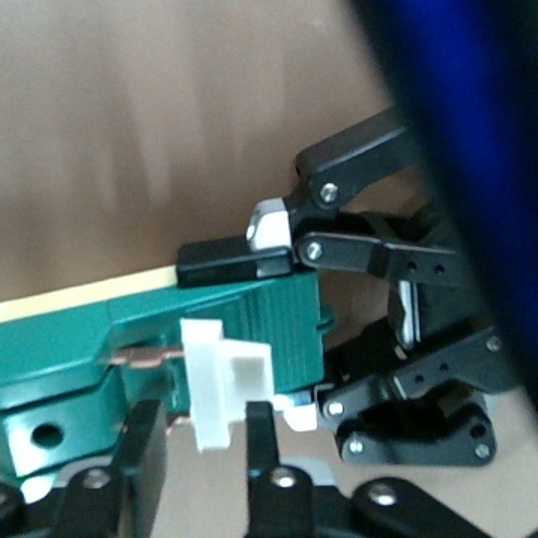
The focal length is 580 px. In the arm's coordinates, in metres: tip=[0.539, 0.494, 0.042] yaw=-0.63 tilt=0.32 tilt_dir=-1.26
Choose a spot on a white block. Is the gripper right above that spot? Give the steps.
White block: pixel (227, 385)
Going straight down, the gripper lands at: (200, 430)
Gap right in the picture ≈ 0.010 m
Gap up in the picture ≈ 0.012 m
Picture right, in the arm's axes = (cos(yaw), sin(yaw)) = (cos(-0.63), sin(-0.63)) = (0.808, -0.589)
Picture up, in the arm's axes = (-sin(yaw), cos(yaw)) = (0.589, 0.808)
Move = gap right × picture right + gap up × picture up = 0.010 × (0.808, -0.589) + 0.012 × (0.589, 0.808) = (0.015, 0.004) m
New position = tip + move = (0.539, 0.494) + (0.015, 0.004) = (0.554, 0.498) m
Distance to move = √(0.015² + 0.004²) = 0.016 m
Lined up (within 0.02 m)? 0.016 < 0.02, so yes
